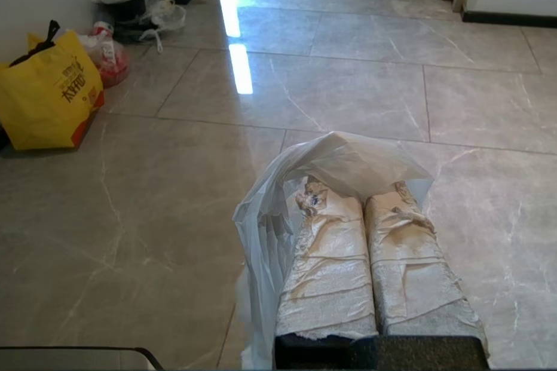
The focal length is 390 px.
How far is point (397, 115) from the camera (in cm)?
118.8
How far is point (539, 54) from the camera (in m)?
1.441
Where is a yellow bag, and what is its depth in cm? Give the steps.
Location: (46, 91)
Opposite edges: (31, 55), (67, 147)
Span in the image = √((67 - 31)² + (147 - 55)²) = 99 px
Actual span ≈ 24.1 cm
Distance from the camera = focal length · actual span / span in the image = 390 · 24.1 / 99 = 94.9 cm
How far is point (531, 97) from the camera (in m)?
1.255
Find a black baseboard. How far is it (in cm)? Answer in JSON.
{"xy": [471, 16], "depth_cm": 159.2}
